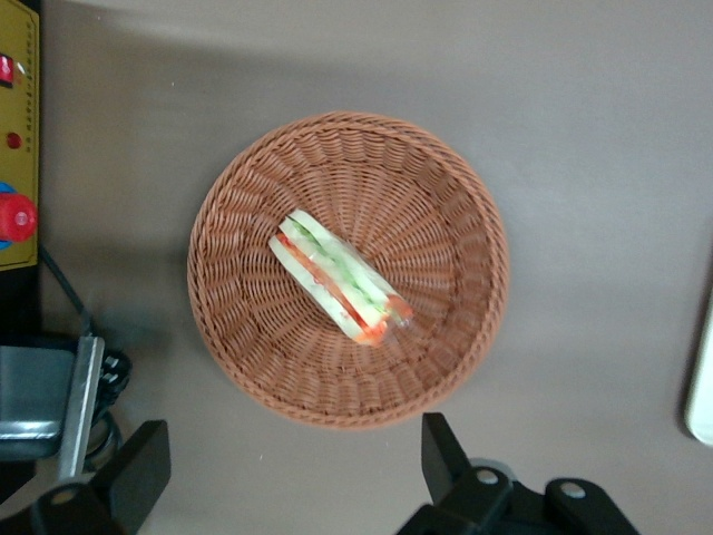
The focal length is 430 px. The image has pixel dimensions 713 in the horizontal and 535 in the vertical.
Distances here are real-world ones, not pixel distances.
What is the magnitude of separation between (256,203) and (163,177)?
0.101 metres

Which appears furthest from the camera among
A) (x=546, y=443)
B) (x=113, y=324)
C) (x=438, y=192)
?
(x=546, y=443)

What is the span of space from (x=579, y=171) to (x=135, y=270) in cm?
47.1

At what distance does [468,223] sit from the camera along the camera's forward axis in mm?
411

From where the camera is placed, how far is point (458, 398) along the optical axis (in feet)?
1.559

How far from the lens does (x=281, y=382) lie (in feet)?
1.403

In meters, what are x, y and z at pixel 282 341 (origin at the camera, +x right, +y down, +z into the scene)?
(-0.080, 0.071, 0.447)

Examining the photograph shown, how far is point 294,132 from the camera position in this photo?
37.8 centimetres

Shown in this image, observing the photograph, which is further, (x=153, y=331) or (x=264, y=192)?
(x=153, y=331)

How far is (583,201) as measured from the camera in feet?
1.474

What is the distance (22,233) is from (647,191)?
1.971 ft

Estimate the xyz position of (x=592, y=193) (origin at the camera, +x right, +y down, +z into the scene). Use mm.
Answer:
(242, -83, 448)

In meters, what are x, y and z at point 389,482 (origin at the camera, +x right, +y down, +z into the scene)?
(0.034, 0.236, 0.487)

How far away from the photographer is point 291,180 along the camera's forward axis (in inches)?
16.66

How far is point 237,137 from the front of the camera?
42.9cm

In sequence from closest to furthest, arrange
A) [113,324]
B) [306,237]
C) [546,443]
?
[306,237]
[113,324]
[546,443]

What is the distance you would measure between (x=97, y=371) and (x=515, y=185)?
439mm

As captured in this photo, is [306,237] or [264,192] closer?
[306,237]

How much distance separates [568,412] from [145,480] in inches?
18.66

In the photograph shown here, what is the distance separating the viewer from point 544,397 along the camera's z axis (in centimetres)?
47.8

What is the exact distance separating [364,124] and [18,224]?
30.7 centimetres

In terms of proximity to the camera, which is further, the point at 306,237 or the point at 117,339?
the point at 117,339

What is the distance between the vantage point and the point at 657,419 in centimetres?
48.7
